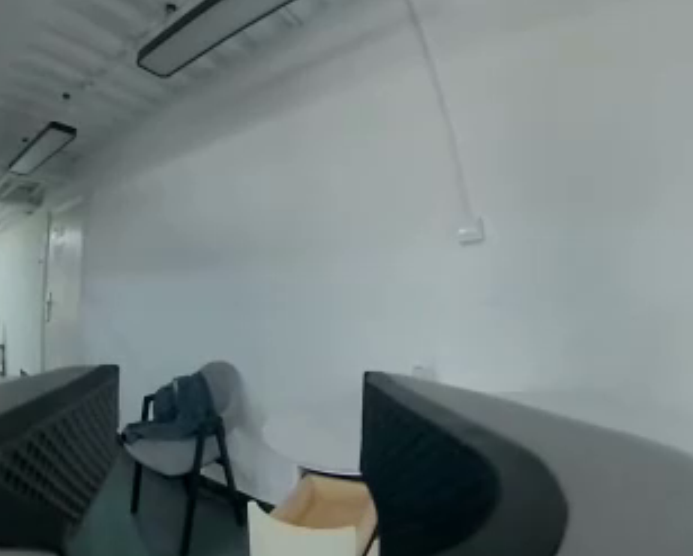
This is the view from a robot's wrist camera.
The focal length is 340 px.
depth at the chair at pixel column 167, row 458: 1.3 metres.
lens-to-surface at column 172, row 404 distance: 1.6 metres.
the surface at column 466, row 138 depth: 1.2 metres.
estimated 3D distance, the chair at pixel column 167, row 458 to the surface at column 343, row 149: 1.5 metres.
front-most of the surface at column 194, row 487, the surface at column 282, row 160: The surface at column 194, row 487.
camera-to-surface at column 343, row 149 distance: 1.4 metres.
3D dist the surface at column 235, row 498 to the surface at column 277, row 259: 1.2 metres.
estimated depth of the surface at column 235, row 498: 1.5 metres.
